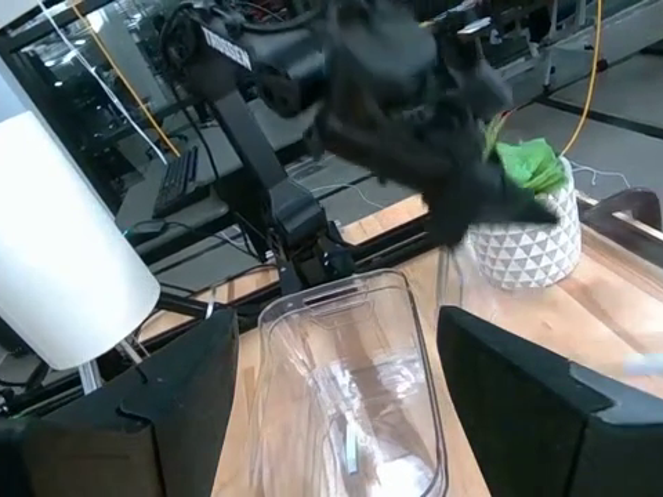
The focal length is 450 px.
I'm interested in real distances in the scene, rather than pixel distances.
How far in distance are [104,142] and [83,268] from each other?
3446 mm

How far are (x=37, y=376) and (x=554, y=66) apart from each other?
167.82 inches

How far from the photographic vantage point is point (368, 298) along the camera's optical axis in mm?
689

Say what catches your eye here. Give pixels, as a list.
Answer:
- green plant [522, 228]

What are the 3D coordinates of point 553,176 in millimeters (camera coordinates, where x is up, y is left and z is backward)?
(80, -243, -512)

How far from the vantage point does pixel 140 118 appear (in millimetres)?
3458

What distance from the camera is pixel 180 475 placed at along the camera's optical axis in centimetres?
6.6

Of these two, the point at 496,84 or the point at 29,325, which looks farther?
the point at 29,325

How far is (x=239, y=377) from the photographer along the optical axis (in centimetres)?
64.8

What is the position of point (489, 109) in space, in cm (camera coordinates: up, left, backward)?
(10.8, -12.2, -35.9)

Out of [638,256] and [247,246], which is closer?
[638,256]

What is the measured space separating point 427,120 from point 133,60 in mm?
3589

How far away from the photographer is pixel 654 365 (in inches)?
17.60

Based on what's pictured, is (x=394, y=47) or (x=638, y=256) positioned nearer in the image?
(x=394, y=47)

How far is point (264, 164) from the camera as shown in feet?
1.987

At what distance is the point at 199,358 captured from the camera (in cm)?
7.5

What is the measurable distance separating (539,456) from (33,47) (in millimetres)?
4089

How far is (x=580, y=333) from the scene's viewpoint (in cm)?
50.5
